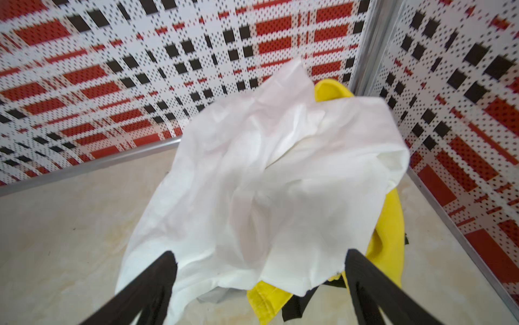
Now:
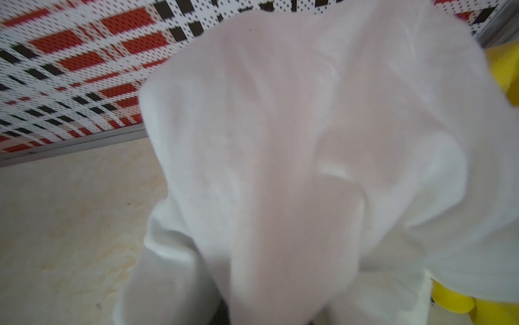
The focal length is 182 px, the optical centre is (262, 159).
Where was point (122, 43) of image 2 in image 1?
[80, 91]
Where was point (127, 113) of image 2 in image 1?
[86, 150]
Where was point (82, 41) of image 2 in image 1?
[46, 90]
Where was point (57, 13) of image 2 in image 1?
[26, 70]
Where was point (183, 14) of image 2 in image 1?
[130, 68]
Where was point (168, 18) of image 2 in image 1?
[119, 71]
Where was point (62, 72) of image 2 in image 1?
[25, 116]
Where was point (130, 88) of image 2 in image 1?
[89, 127]
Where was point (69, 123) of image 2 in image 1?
[26, 163]
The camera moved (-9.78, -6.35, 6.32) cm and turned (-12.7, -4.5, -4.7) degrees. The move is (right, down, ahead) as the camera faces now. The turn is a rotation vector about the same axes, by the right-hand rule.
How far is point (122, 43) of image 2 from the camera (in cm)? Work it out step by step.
Match in image 1: (80, 91)
Lens distortion: small, but non-square pixels can throw off triangulation
Depth ≈ 28.2 cm
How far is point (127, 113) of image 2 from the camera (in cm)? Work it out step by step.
Match in image 1: (86, 150)
Lens distortion: small
Corrected for the turn = (86, 150) rotated by (12.7, 4.5, 4.7) degrees = (108, 97)
Parallax in x = 108 - 127 = -19 px
Pixels from centre = 108 - 262 = -154 px
Depth = (focal length × move right - pixels from centre × move ahead) / parallax = (182 × (-9.78) - (-154) × 6.32) / (-19) = (-1779.96 - (-973.28)) / (-19) = -806.68 / (-19) = 42.5 cm
